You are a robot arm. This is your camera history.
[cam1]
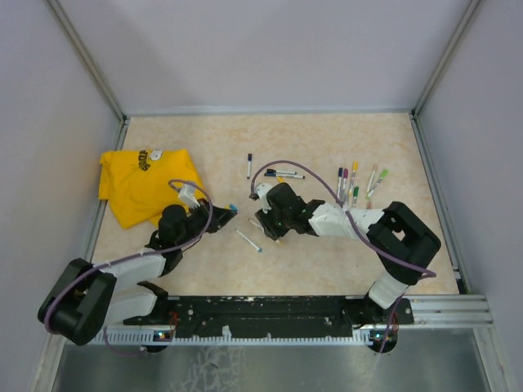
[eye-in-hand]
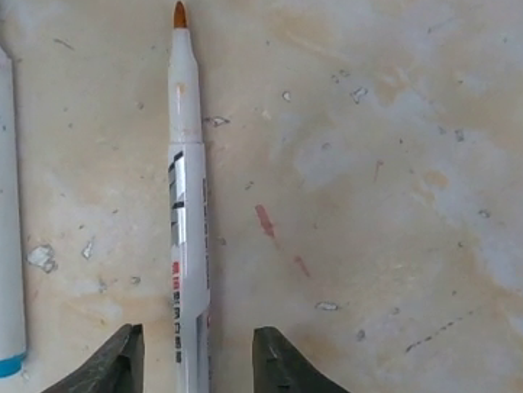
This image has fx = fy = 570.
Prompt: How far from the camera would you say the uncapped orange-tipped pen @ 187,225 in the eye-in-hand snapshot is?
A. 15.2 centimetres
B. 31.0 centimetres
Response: A.

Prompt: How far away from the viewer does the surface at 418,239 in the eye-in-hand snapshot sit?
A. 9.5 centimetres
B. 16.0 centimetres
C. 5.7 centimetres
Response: B.

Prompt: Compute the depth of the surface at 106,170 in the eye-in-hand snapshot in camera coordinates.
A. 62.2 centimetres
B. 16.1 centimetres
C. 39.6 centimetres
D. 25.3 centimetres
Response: B.

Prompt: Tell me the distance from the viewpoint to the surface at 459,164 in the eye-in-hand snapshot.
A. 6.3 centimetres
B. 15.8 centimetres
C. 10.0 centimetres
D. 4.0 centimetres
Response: B.

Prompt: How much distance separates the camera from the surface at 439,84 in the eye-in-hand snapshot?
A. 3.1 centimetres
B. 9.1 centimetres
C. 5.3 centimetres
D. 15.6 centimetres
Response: D.

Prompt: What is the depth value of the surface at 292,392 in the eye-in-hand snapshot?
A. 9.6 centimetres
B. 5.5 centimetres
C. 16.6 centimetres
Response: A.

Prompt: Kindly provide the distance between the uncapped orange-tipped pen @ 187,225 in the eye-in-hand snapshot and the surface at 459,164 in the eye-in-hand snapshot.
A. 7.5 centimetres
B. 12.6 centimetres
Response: A.

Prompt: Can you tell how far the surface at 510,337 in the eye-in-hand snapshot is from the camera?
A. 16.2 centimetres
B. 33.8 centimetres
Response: A.

